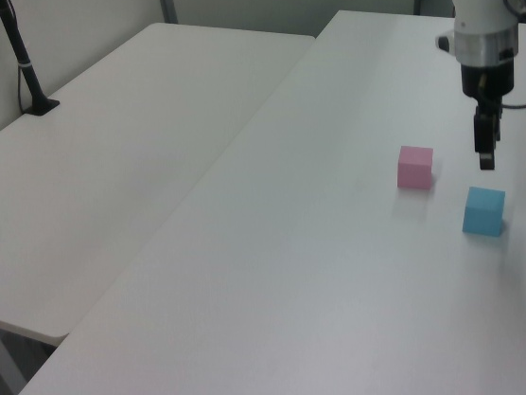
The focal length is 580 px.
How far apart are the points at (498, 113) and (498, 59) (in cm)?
9.5
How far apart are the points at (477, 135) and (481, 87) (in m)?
0.070
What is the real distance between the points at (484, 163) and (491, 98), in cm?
10.2
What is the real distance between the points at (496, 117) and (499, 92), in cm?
4.5
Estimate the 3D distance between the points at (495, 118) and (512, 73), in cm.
7.1
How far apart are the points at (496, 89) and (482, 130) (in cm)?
6.2
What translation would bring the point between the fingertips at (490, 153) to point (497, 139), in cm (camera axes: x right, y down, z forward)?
2.1, -2.4, 3.0
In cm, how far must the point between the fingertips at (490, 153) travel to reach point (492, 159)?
5.4
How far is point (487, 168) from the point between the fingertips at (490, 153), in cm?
5.7
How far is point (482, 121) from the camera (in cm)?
83.7
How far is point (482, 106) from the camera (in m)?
0.856
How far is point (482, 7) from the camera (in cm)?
77.5
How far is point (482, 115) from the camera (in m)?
0.844
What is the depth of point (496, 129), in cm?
86.8
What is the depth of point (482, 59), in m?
0.812
